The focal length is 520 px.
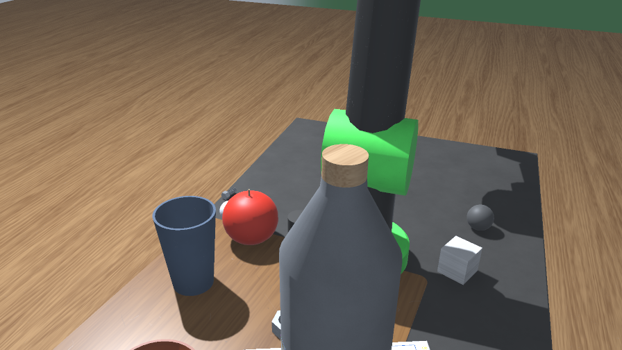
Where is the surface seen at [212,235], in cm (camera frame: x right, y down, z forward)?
(-12.1, 7.4, 63.8)

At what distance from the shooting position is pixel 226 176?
7.105ft

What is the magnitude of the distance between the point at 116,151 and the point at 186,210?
1846mm

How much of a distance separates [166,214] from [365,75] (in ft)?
0.988

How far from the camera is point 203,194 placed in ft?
6.687

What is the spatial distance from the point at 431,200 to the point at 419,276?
20.3cm

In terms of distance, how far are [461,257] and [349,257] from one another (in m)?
0.389

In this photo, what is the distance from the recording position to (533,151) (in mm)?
2403

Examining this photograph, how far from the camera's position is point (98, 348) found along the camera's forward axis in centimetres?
58.7

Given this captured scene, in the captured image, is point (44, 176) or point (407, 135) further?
point (44, 176)

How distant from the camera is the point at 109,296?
1.535 meters

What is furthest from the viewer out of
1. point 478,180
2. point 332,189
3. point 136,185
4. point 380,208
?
point 136,185

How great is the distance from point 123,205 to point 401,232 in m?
1.491

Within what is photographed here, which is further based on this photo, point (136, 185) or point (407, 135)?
point (136, 185)

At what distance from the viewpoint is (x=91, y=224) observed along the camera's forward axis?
1853 mm

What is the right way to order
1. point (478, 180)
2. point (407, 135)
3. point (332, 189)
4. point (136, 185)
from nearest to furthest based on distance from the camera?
point (332, 189) < point (407, 135) < point (478, 180) < point (136, 185)

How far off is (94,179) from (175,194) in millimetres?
377

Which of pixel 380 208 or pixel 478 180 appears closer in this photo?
pixel 380 208

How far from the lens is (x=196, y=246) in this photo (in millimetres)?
621

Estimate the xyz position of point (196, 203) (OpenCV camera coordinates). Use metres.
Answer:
(-0.147, 0.036, 0.665)

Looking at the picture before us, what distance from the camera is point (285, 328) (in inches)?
14.98

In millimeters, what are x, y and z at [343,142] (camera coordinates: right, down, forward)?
(38, -38, 616)

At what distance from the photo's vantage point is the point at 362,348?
360 mm
